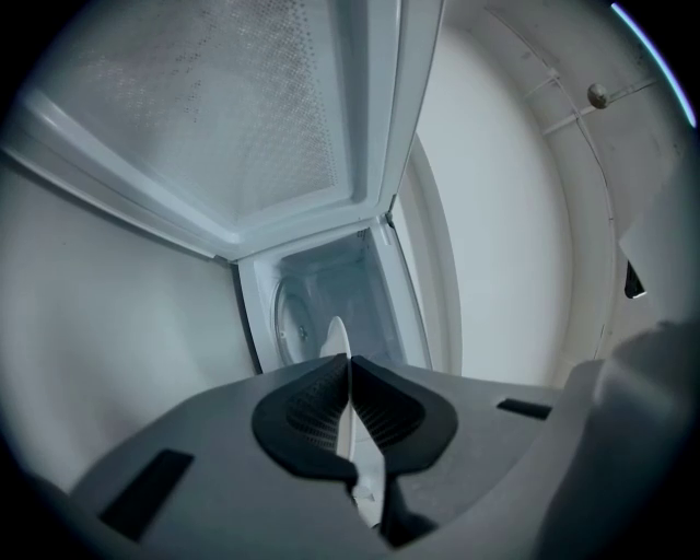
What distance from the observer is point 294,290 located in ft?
1.20

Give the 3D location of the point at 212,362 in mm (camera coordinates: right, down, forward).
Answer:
(-155, 97, 145)

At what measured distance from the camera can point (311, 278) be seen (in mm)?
478

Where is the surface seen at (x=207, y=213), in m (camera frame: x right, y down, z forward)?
(-0.139, -0.063, 0.127)

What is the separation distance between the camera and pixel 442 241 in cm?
83.8

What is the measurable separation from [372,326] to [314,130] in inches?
18.01

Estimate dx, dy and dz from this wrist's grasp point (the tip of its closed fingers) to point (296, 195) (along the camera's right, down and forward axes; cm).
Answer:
(-6.0, -13.6, 4.2)

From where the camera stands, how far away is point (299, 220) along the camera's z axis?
180 millimetres

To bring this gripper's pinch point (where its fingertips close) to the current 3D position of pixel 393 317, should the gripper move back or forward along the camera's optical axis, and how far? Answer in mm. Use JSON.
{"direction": "forward", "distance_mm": 106}

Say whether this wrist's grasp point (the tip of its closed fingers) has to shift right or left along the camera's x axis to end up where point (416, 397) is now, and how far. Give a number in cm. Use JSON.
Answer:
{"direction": "right", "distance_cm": 1.8}

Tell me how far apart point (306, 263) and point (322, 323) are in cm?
18.3

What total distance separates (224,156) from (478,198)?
1.13 m

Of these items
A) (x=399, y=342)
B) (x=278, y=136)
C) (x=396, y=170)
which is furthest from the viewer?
(x=399, y=342)

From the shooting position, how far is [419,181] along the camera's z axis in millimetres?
856

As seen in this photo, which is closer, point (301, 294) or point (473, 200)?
point (301, 294)

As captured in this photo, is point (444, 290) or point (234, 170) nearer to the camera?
point (234, 170)

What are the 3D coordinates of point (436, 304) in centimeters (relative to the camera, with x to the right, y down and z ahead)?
(55.4, 16.8, 96.2)

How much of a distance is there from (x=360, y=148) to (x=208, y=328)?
0.795 feet

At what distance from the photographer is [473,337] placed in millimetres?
853

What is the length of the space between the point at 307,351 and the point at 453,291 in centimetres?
85.8

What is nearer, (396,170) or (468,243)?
(396,170)

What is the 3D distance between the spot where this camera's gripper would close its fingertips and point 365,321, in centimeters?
37.0

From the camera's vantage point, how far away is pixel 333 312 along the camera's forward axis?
1.569 feet

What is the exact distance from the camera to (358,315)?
0.47 meters

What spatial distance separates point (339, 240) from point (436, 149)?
946mm

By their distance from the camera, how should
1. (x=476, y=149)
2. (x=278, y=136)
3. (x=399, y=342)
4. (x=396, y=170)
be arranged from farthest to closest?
(x=476, y=149)
(x=399, y=342)
(x=396, y=170)
(x=278, y=136)

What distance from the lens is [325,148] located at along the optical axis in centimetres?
10.8
